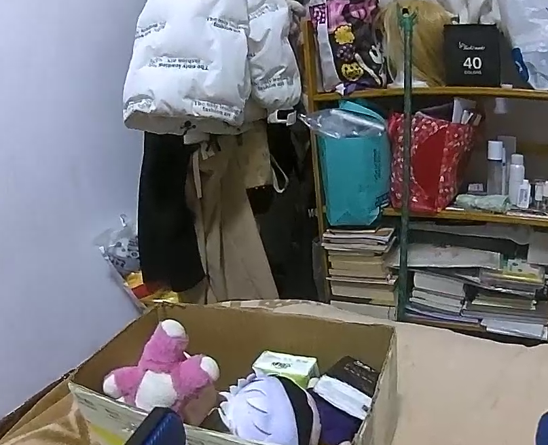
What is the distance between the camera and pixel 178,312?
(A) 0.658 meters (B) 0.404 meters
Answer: (B)
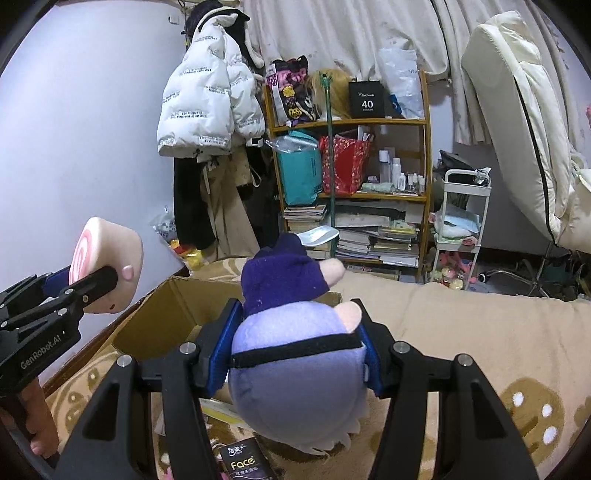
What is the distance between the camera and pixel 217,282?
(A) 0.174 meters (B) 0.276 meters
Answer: (B)
